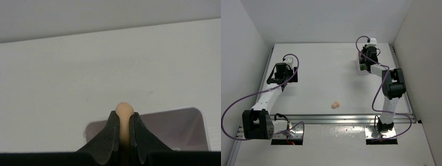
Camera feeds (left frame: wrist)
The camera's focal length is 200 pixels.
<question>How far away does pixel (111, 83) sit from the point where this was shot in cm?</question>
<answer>around 33.5 centimeters</answer>
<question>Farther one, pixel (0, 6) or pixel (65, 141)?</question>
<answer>pixel (0, 6)</answer>
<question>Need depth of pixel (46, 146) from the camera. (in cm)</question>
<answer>around 30.5 centimeters</answer>
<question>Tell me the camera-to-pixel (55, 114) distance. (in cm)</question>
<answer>around 32.8 centimeters</answer>
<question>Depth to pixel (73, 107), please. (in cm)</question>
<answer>around 32.9 centimeters</answer>
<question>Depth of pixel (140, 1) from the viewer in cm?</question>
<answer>around 33.8 centimeters</answer>
